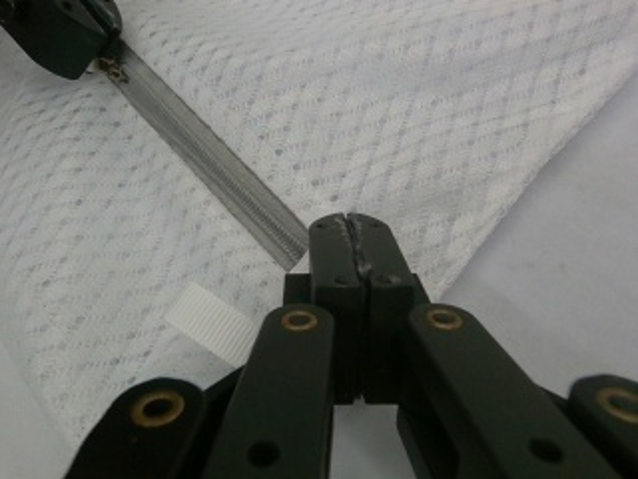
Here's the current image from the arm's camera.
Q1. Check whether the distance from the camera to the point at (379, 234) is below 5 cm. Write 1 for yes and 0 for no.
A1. 0

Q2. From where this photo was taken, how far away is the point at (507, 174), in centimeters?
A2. 11.9 cm

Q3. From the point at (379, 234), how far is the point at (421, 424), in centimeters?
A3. 3.8 cm

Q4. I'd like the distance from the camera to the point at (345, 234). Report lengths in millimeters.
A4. 92 mm

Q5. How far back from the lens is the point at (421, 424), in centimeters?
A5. 6.8 cm

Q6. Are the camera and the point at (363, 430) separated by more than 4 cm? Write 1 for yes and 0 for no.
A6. 1

